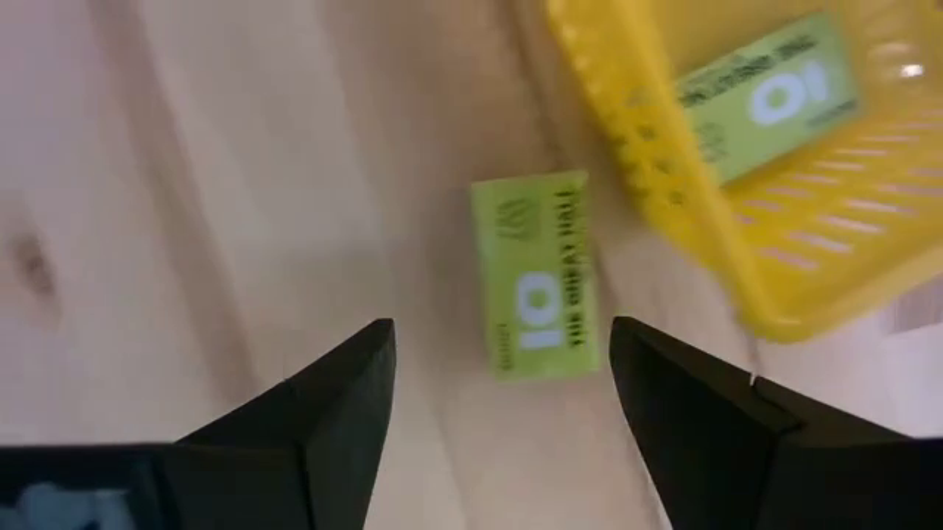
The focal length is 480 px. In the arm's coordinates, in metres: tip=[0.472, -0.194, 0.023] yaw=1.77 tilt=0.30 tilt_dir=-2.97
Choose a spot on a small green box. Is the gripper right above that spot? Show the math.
Small green box: pixel (538, 296)
Where the gripper would land: (509, 330)
Error right in the picture ≈ 0.008 m
Error up in the picture ≈ 0.009 m
Picture right, in the arm's axes = (cos(yaw), sin(yaw)) = (cos(1.77), sin(1.77)) = (-0.198, 0.980)
Picture up, in the arm's axes = (-sin(yaw), cos(yaw)) = (-0.980, -0.198)
Move = error right × picture right + error up × picture up = 0.008 × (-0.198, 0.980) + 0.009 × (-0.980, -0.198) = (-0.010, 0.006) m
Goal = tip + move = (0.472, -0.194) + (-0.010, 0.006) = (0.462, -0.188) m
Distance to move = √((-0.010)² + 0.006²) = 0.012 m
Lined up (within 0.02 m)? 0.012 < 0.02, so yes
